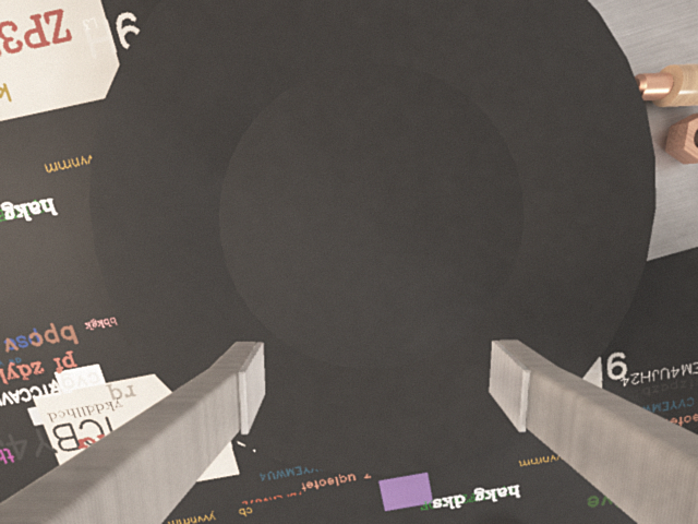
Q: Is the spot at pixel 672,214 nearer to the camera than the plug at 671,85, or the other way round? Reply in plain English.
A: It looks like the plug at 671,85 is nearer.
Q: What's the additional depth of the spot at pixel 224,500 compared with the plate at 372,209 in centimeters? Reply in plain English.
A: Looks like 3.6 cm.
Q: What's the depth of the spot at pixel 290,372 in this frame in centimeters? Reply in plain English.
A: I'd say 18.4 cm.
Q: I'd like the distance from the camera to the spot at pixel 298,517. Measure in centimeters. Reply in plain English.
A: It's about 21.1 cm away.
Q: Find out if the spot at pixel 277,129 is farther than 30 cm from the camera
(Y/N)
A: N
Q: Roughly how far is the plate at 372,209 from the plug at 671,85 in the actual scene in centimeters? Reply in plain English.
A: I'd say 13.3 cm.
